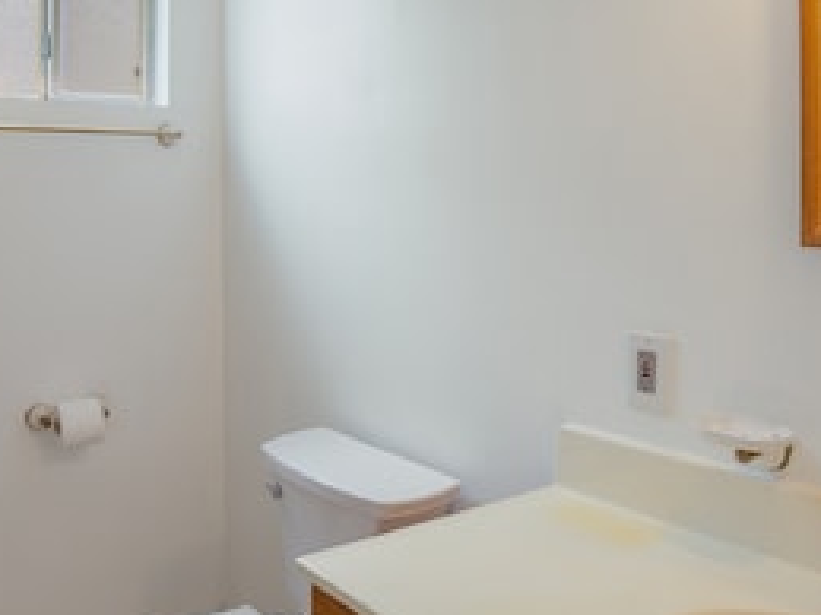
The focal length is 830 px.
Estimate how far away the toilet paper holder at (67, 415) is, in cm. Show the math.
Opposite edges: (24, 418), (110, 418)
Real span ~ 21.4 cm
Apparent span = 110 - 24 = 86 px
Depth = focal length * real span / apparent span = 830 * 21.4 / 86 = 206.5 cm
